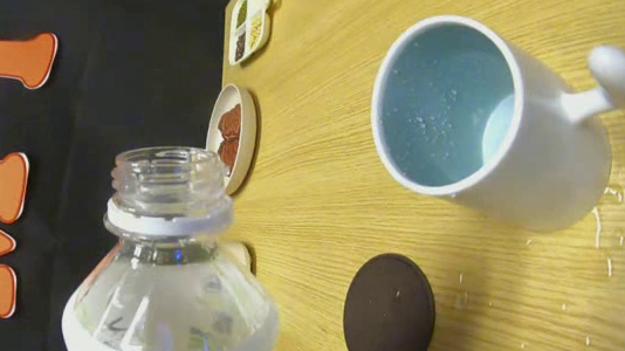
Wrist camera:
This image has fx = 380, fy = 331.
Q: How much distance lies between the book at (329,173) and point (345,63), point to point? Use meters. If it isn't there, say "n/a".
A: n/a
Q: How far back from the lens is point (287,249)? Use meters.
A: 0.420 m
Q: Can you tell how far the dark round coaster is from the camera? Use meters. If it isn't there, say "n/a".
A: 0.272 m
